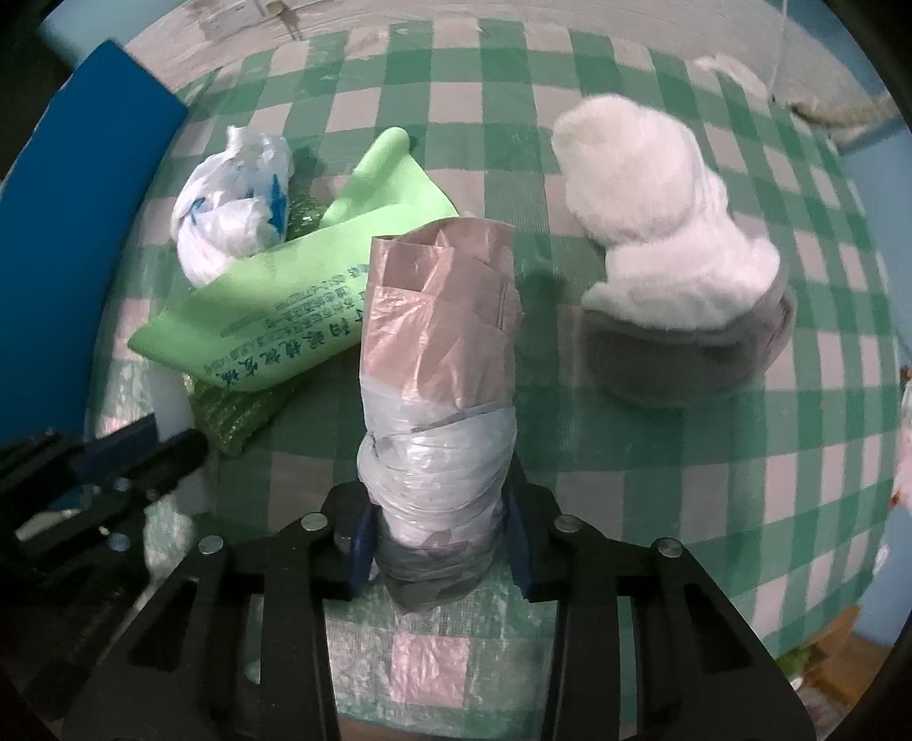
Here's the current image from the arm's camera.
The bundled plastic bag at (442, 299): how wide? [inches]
1.5 inches
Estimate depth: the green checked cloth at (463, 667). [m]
Looks like 0.106 metres.
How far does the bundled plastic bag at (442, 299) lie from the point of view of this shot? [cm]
Close to 8.2 centimetres.
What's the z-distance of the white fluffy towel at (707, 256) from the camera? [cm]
It's about 7.8 centimetres away.
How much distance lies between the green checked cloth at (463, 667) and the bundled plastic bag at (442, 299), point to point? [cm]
Roughly 14.1 centimetres in a straight line.
